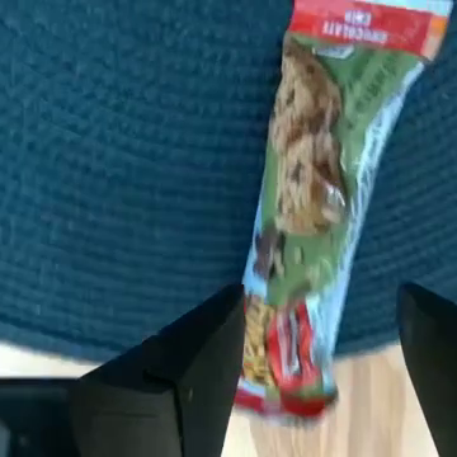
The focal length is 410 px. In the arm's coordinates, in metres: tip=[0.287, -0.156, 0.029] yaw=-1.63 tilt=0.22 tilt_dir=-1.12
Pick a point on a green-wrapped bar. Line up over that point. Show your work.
Green-wrapped bar: pixel (310, 191)
Spot straight below the gripper: (315, 289)
Error right in the picture ≈ -0.002 m
Error up in the picture ≈ 0.028 m
Picture right, in the arm's axes = (cos(yaw), sin(yaw)) = (cos(-1.63), sin(-1.63)) = (-0.059, -0.998)
Picture up, in the arm's axes = (-sin(yaw), cos(yaw)) = (0.998, -0.059)
Move = error right × picture right + error up × picture up = -0.002 × (-0.059, -0.998) + 0.028 × (0.998, -0.059) = (0.028, 0.000) m
Target = tip + move = (0.287, -0.156) + (0.028, 0.000) = (0.315, -0.156) m
Distance to move = √(0.028² + 0.000²) = 0.028 m
Lined up before the move (within 0.02 m)? 0.028 ≥ 0.02, so no
